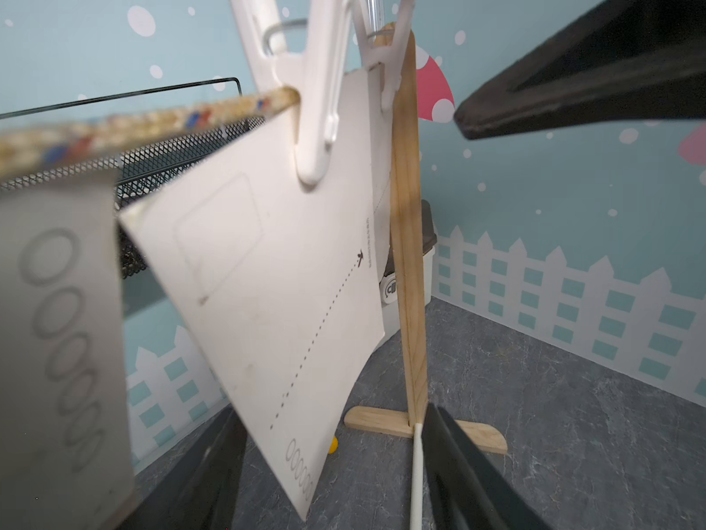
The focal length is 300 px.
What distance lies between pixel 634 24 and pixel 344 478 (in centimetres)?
47.2

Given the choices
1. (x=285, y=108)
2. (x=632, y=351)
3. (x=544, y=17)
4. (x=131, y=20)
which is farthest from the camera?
(x=632, y=351)

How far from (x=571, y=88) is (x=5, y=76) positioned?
1.645ft

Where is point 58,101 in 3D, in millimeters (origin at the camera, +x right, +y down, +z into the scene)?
(-349, -181, 319)

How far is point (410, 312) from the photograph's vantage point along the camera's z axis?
1.061ft

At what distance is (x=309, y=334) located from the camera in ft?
0.363

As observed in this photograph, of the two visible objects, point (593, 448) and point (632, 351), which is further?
point (632, 351)

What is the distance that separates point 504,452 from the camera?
415 mm

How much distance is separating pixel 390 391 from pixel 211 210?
51.1 centimetres

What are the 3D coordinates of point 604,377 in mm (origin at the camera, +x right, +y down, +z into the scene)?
(384, 162, 493)

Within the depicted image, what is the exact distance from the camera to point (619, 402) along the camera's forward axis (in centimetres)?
45.8

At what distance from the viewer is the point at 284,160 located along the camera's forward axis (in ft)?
0.263

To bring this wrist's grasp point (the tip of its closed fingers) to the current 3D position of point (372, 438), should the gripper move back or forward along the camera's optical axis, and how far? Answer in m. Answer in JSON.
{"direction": "forward", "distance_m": 0.354}

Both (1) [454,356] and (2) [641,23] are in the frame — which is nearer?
(2) [641,23]

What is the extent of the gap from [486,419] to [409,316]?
0.809 ft

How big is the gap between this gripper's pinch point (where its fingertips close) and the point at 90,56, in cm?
48.2

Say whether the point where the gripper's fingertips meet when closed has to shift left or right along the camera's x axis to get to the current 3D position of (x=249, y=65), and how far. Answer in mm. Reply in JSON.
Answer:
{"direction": "left", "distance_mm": 21}

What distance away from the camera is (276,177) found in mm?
78

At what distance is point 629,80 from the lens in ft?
0.239

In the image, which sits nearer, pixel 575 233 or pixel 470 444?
pixel 470 444

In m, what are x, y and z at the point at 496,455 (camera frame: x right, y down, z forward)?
(0.188, 0.236, 0.415)

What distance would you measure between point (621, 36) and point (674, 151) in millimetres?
442

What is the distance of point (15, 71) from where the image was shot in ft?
0.952

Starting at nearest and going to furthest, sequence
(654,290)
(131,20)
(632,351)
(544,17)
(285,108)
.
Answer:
1. (285,108)
2. (131,20)
3. (544,17)
4. (654,290)
5. (632,351)

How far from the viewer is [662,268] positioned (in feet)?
1.457

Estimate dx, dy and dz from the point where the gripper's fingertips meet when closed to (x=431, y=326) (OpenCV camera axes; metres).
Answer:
(0.168, 0.070, 0.537)

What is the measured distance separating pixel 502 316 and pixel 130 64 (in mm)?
757
